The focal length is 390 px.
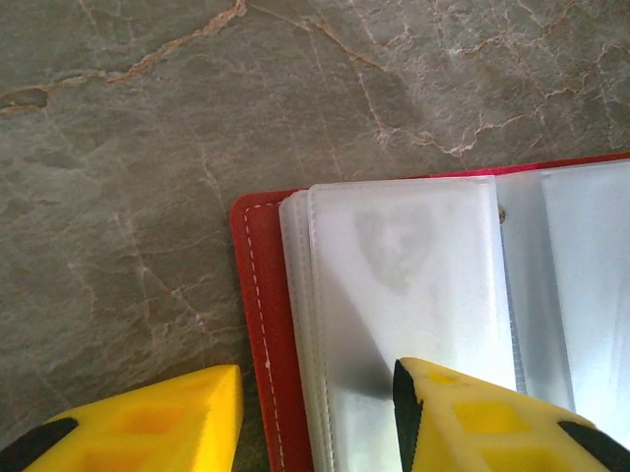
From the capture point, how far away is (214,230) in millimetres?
95

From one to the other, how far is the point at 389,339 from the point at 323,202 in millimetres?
37

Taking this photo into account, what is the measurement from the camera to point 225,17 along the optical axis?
3.88 inches

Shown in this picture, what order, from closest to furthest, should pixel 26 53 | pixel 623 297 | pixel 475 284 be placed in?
pixel 26 53 < pixel 475 284 < pixel 623 297

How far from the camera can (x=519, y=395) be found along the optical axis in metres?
0.07

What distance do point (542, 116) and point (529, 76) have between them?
0.048 ft

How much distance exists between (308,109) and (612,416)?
5.37 inches

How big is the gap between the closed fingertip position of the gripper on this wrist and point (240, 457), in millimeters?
27

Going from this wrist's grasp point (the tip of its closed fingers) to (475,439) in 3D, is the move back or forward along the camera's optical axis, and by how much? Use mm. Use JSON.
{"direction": "back", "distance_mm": 35}

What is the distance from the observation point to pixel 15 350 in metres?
0.08

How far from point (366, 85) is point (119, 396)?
98mm

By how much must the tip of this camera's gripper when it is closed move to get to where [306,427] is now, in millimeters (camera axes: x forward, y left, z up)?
(-2, 2, -10)

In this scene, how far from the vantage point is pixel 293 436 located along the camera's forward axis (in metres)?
0.09

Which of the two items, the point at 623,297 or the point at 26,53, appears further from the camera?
the point at 623,297

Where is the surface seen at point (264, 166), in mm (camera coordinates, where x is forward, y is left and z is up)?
(100, 12, 18)

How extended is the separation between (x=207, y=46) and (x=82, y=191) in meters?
0.05

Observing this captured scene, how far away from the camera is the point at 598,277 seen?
0.12m

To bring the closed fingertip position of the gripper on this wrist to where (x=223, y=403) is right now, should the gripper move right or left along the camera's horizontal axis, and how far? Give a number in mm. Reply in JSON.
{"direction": "left", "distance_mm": 20}

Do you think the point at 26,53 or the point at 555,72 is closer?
the point at 26,53

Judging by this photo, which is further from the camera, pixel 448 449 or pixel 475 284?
pixel 475 284

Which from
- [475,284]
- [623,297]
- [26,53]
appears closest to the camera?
[26,53]

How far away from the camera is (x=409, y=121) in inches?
4.52

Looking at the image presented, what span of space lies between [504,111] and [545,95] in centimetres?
2.0

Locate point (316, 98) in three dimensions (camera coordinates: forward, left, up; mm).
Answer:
(105, -2, 38)

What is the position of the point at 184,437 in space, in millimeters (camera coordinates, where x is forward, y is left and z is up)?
(62, 20, -32)

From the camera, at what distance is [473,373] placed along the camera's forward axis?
0.10m

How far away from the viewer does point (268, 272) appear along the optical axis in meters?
0.09
